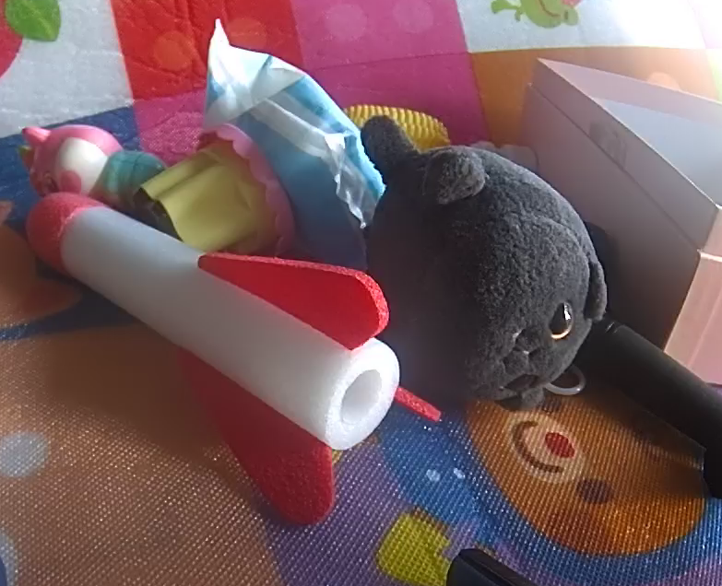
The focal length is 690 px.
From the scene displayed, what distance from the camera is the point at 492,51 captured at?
402 mm

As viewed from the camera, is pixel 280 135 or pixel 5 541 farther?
pixel 280 135

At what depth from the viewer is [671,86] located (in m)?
0.434

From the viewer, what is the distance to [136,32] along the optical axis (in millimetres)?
356

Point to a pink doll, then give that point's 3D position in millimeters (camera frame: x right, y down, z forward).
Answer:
[75,162], at (-109, -54, 251)

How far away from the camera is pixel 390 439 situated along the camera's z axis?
0.632 feet

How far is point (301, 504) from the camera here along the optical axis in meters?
0.162

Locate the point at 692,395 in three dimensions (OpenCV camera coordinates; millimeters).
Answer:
(110, 29, 207)

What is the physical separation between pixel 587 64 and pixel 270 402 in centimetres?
35.2

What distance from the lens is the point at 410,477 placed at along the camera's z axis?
0.592 feet

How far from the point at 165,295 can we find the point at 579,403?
5.35 inches

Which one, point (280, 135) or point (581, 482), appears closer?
point (581, 482)

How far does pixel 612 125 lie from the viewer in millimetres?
274

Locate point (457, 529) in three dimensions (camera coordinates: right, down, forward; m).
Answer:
(0.026, 0.059, 0.167)

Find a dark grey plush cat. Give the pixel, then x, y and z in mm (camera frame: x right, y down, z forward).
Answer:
(499, 282), at (35, -3, 172)

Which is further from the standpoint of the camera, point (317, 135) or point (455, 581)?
point (317, 135)

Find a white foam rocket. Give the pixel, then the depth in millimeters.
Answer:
[231,328], 173 millimeters

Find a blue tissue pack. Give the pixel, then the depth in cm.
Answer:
(278,107), 24.5 cm

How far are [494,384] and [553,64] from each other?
24.2cm

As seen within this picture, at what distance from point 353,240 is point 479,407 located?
0.227 ft

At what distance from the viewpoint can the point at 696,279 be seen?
0.212 metres
